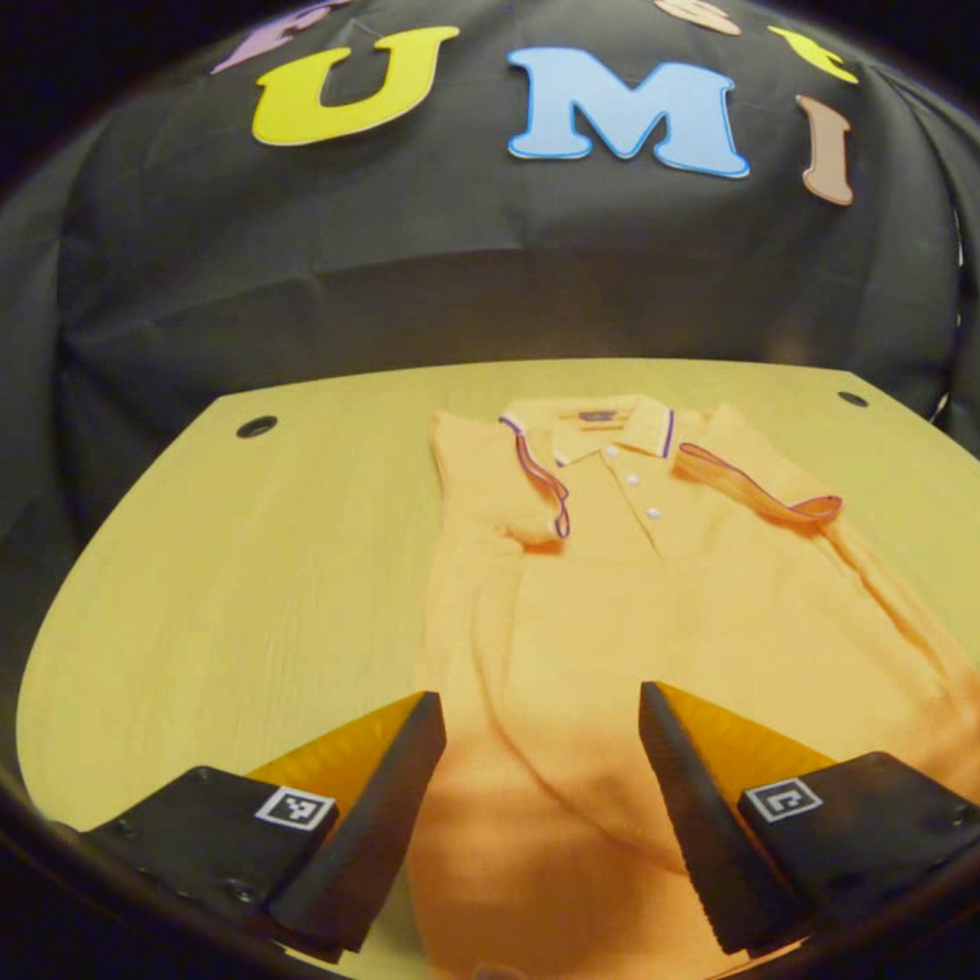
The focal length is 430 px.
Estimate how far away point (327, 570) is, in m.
0.27
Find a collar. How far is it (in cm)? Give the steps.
Pixel: (575, 426)
Edge pixels: (522, 433), (675, 425)
Span in pixels = √((675 − 522)² + (433 − 425)²) = 153 px
Physical span ≈ 15.1 cm
Distance = focal length × physical span / span in pixels = 430 × 15.1 / 153 = 42.4 cm
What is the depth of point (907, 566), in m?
0.25
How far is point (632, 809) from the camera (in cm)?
14.3
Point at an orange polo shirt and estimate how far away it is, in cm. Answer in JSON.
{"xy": [654, 556], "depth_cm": 27.6}
